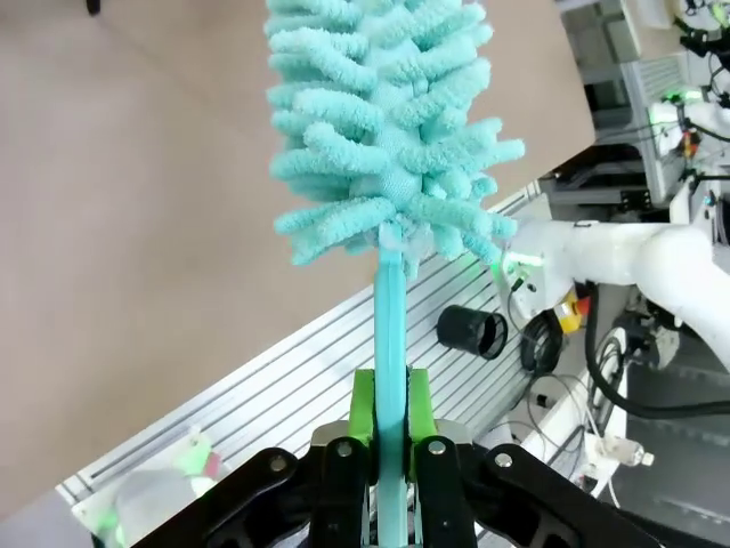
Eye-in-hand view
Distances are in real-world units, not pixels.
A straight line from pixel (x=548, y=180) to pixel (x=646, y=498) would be 224.1cm long.
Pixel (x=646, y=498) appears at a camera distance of 208.8cm.
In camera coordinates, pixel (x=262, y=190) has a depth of 39.3cm.
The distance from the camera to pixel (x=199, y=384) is 37.8cm.
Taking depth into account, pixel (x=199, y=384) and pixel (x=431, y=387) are 47.3cm apart.
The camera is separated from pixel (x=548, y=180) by 189.0cm.
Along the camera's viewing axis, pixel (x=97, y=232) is 31.2cm out.
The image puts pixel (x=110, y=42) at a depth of 28.7cm.
